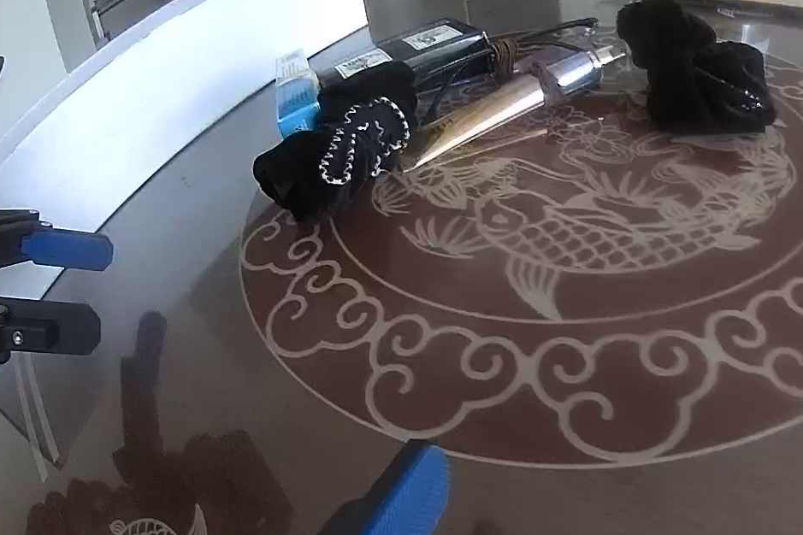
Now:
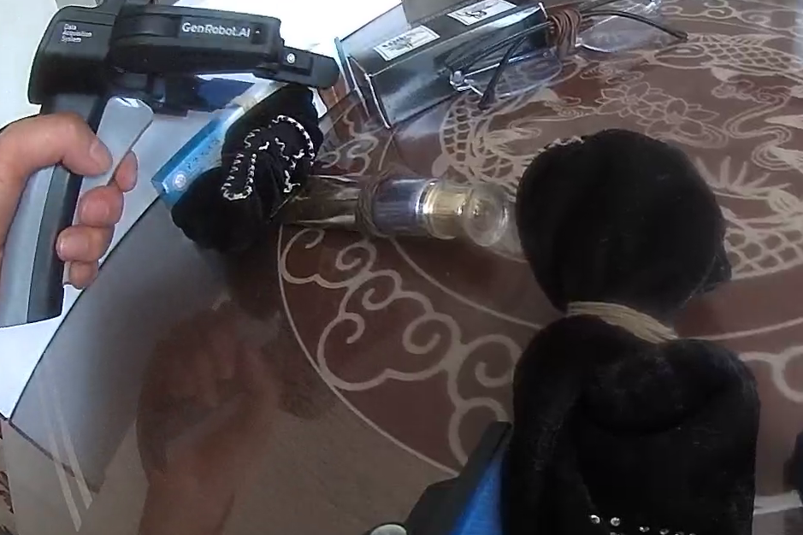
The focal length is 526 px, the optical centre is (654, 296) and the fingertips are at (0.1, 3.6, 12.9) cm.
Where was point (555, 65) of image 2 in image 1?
[493, 88]
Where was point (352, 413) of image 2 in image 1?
[290, 376]
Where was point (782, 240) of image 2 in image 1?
[666, 242]
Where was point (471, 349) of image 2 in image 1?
[391, 326]
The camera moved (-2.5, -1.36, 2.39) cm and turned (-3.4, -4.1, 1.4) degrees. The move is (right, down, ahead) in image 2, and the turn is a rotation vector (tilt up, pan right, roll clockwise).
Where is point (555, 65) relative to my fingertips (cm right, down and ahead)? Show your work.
Same point in image 1: (493, 88)
Lens distortion: too large to triangulate
Estimated depth ~ 26.1 cm
Right of the camera ~ -5.4 cm
Down from the camera ~ -12.5 cm
Offset = (right, down, depth) - fingertips = (-5.4, -12.5, 26.1) - (0.1, 3.6, 12.9) = (-5.5, -16.1, 13.2) cm
If I closed now, would that point be between the fingertips? no
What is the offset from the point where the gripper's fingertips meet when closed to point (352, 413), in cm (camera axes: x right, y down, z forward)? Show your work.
Same point in image 1: (290, 376)
Lens distortion: large, but it mostly cancels out here
Corrected for the turn = (290, 376) rotated by (3.4, 4.1, -1.4) degrees = (347, 349)
Disparity in y = 349 - 413 = -64 px
Pixels from centre = 349 - 296 = 53 px
Depth = (focal length * move down - pixels from centre * move ahead) / disparity = (526 * (-1.36) - 53 * 2.39) / (-64) = (-715.36 - 126.67) / (-64) = -842.03 / (-64) = 13.2 cm
Right of the camera ~ -8.8 cm
Down from the camera ~ 3.4 cm
Offset = (right, down, depth) - fingertips = (-8.8, 3.4, 13.2) - (0.1, 3.6, 12.9) = (-8.9, -0.2, 0.3) cm
If I closed now, would that point be between the fingertips? no
